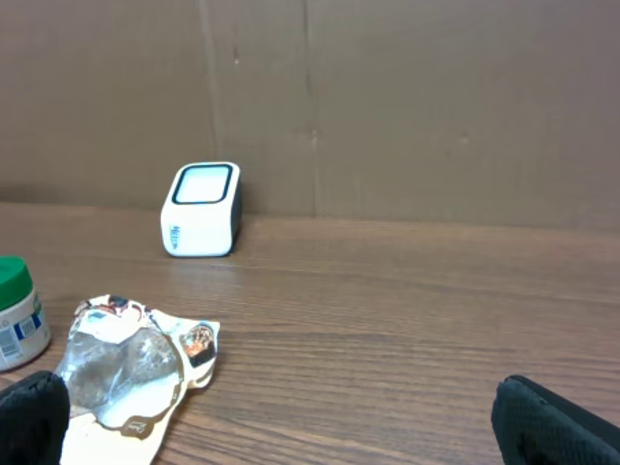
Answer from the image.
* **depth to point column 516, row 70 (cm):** 52.1
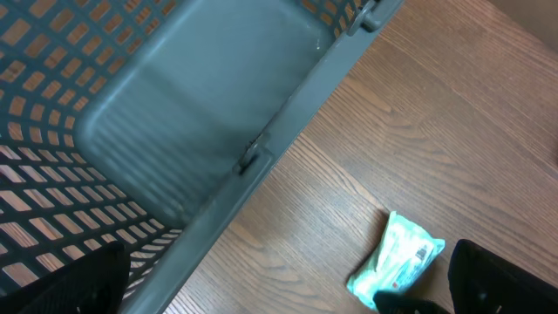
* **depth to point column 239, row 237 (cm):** 40.8
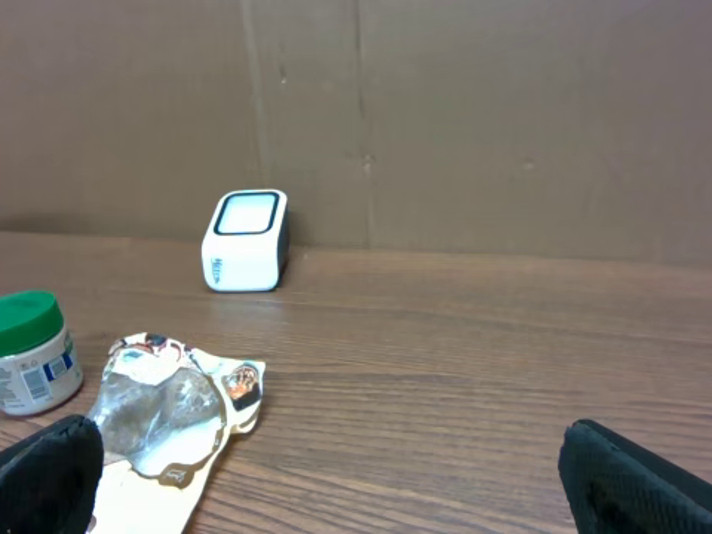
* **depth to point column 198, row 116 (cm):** 65.4
